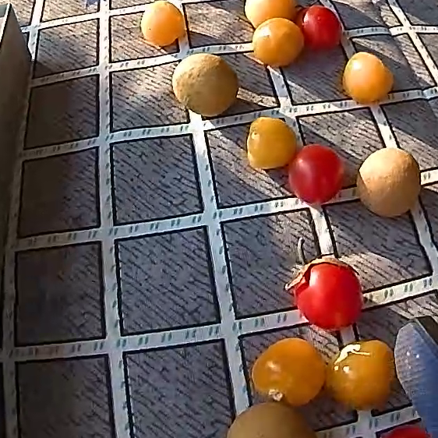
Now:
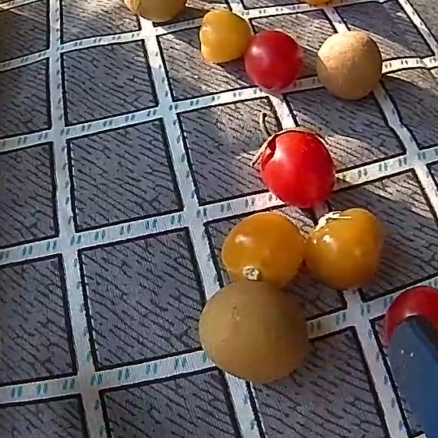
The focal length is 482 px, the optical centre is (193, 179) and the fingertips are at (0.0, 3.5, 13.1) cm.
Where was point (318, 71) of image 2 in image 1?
[358, 184]
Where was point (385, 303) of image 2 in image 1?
[391, 419]
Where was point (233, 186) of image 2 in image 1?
[267, 302]
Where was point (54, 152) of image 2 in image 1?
[102, 252]
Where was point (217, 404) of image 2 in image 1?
out of view
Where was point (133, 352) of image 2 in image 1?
out of view
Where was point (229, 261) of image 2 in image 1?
[258, 380]
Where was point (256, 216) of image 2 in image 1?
[285, 337]
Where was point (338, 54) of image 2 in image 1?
[379, 172]
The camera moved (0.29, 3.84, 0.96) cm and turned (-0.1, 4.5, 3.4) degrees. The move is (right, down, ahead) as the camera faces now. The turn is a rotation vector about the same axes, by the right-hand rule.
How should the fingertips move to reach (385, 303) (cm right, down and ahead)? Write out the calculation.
Match in image 1: (391, 419)
Lens distortion: too large to triangulate
Depth by eye ≈ 13.0 cm
Right of the camera ≈ 5.6 cm
Down from the camera ≈ 3.6 cm
Offset = (right, down, depth) - fingertips = (5.6, 3.6, 13.0) - (0.0, 3.5, 13.1) = (5.6, 0.1, -0.1) cm
Is that point where the fingertips would close? no
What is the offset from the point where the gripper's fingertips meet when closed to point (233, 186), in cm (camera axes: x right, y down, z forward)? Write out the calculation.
Match in image 1: (267, 302)
Lens distortion: small
Without the rotation = (267, 302) rotated by (0.1, -4.5, -3.4) degrees = (236, 297)
Shift in y = 297 - 186 = 111 px
Pixels from centre = 297 - 179 = 118 px
Depth = (focal length · move down - pixels from centre · move ahead) / shift = (482 · 3.84 - 118 · 0.96) / 111 = (1850.88 - 113.28) / 111 = 1737.6 / 111 = 15.7 cm
Right of the camera = (x - centre x) · depth / focal length = (233 - 193) · 15.7 / 482 = 1.3 cm
Down from the camera = (y - centre y) · depth / focal length = (186 - 179) · 15.7 / 482 = 0.2 cm
Offset = (right, down, depth) - fingertips = (1.3, 0.2, 15.7) - (0.0, 3.5, 13.1) = (1.3, -3.3, 2.6) cm
Is that point where the fingertips would close? no
